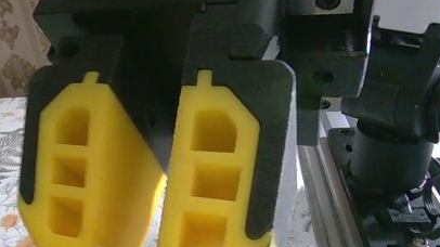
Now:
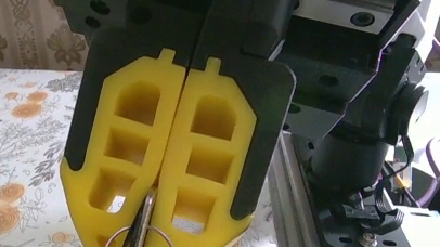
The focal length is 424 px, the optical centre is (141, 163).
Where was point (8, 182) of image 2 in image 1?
hidden
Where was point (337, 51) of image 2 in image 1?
moved
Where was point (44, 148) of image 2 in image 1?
hidden
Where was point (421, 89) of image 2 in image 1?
out of view
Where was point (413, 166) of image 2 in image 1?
out of view
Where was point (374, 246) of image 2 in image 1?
out of view
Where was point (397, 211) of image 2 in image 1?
out of view
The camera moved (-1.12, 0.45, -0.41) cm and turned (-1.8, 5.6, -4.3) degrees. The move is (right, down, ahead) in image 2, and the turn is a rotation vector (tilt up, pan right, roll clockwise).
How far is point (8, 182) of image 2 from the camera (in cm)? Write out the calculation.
In image 1: hidden, so can't triangulate
Depth by eye ≈ 44.2 cm
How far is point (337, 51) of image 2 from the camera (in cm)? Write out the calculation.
In image 1: it moved, so can't triangulate
Depth by eye ≈ 12.4 cm
